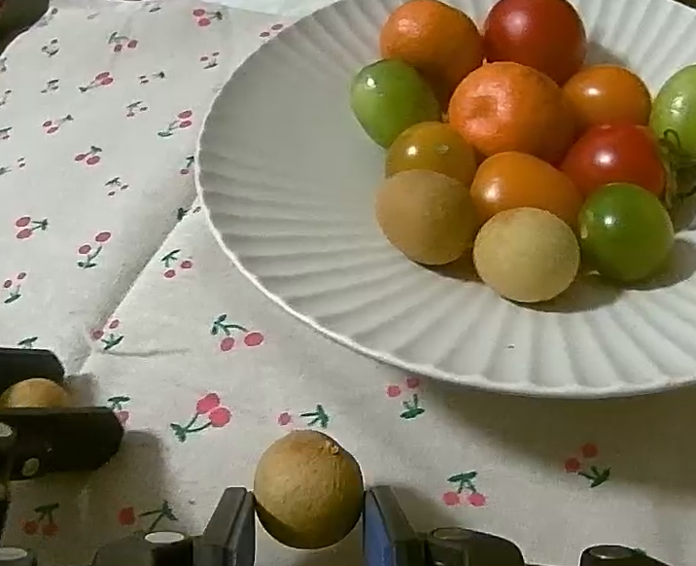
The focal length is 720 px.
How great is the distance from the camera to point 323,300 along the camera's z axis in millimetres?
178

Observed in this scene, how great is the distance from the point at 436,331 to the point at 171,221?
0.129 meters

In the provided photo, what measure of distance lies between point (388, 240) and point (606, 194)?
0.065 m

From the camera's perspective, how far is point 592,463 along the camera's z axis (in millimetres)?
179

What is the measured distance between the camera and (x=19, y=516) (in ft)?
0.603

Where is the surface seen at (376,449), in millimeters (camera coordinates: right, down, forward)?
(8, 44, 189)

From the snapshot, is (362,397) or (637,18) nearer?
(362,397)

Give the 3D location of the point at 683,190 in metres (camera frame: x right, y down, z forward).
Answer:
(0.111, -0.032, 0.220)

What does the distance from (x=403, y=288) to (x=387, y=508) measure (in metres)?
0.086

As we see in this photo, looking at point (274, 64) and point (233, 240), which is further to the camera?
point (274, 64)

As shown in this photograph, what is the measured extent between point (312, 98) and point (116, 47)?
162 mm

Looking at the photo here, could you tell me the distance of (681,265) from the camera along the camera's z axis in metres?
0.193

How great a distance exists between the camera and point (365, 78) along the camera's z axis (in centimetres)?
23.6

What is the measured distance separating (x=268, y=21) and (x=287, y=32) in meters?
0.102

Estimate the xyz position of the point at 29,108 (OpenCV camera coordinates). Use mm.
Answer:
(-162, -92, 339)

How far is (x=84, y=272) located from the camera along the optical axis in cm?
24.6

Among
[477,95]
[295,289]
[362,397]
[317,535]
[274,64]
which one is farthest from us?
[274,64]

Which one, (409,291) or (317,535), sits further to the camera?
(409,291)

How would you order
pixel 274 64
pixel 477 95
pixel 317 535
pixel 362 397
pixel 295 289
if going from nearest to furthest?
pixel 317 535
pixel 295 289
pixel 362 397
pixel 477 95
pixel 274 64

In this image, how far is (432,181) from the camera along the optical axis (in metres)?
0.199

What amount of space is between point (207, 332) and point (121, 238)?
0.061 m

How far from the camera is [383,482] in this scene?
180 millimetres

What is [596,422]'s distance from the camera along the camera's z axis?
0.187 m
